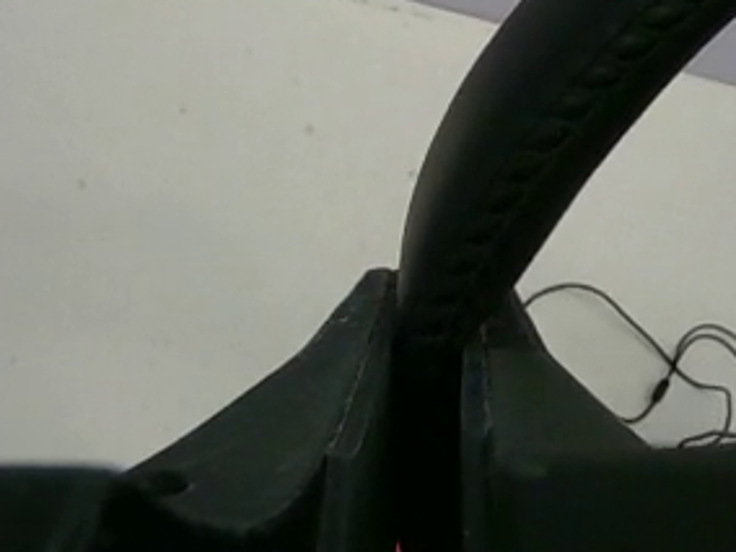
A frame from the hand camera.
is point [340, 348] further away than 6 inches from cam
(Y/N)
N

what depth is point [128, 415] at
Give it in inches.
~26.3 inches

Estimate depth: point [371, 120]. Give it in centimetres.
~82.1 centimetres

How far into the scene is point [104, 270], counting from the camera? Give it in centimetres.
~69.9 centimetres

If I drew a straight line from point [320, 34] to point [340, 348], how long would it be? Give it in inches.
~29.7 inches

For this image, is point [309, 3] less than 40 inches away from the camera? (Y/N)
Y

